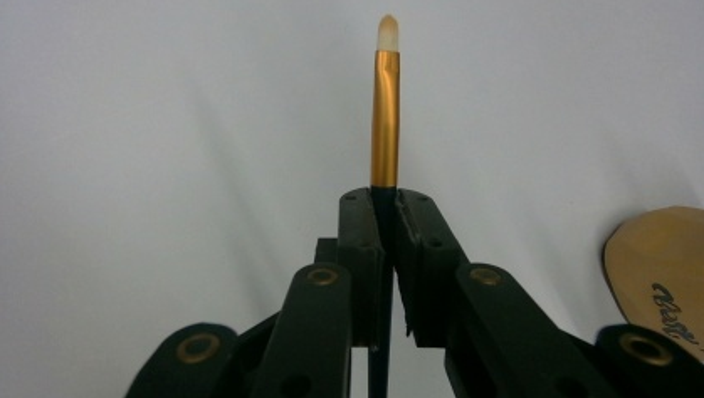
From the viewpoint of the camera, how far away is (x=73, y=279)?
15.3cm

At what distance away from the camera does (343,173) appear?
0.186 metres

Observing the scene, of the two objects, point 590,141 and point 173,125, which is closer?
point 173,125

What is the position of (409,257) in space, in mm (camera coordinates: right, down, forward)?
(12, 13, 79)

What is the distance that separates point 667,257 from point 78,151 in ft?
0.938

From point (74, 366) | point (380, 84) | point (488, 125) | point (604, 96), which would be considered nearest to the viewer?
point (380, 84)

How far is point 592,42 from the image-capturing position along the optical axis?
236mm

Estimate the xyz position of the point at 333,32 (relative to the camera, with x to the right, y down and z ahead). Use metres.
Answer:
(-0.010, -0.088, 0.192)

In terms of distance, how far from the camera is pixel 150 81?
0.550ft

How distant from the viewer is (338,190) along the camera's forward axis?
0.185 m

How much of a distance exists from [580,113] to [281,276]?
0.207m

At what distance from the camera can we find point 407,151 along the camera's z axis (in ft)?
0.642

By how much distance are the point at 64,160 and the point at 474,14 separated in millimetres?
226

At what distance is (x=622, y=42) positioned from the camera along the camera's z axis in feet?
0.797

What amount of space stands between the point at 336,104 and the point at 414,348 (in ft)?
0.431

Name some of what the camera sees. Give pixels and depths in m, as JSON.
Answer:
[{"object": "small brush", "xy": [385, 106], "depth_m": 0.083}]

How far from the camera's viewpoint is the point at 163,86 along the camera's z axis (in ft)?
0.554

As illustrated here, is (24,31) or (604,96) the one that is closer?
(24,31)
